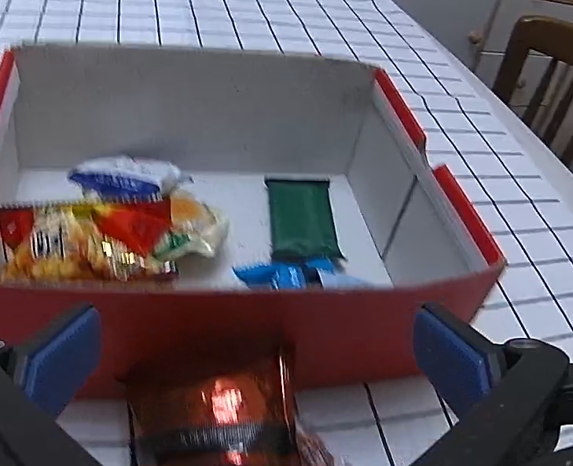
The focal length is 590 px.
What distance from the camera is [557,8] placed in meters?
1.080

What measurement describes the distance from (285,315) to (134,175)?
0.165m

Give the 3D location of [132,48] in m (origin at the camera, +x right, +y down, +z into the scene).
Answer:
(-0.105, -0.125, 0.378)

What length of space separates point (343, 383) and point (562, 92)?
94.1 cm

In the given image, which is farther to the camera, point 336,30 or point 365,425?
point 336,30

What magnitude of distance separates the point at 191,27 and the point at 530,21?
0.631 m

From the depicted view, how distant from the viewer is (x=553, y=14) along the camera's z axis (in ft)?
3.567

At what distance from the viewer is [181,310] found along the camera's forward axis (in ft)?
0.817

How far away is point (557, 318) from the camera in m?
0.424

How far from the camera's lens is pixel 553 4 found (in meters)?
1.068

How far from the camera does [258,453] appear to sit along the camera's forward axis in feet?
0.799

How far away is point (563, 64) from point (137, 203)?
0.966 meters

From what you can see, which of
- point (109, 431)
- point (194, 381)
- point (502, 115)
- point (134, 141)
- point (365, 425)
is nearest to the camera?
point (194, 381)

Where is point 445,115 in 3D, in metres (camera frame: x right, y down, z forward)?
(0.174, -0.125, 0.616)

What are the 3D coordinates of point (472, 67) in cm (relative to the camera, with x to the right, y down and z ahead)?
(37.8, -32.6, 111.1)

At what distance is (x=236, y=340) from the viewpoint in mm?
275

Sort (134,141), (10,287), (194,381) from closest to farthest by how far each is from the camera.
(10,287)
(194,381)
(134,141)

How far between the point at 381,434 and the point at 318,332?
0.092 metres

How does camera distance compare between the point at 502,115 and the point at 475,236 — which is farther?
the point at 502,115

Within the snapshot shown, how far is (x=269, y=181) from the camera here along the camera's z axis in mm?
460

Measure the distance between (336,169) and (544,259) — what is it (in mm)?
196

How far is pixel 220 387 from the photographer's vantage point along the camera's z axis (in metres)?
0.262

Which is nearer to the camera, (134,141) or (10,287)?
(10,287)
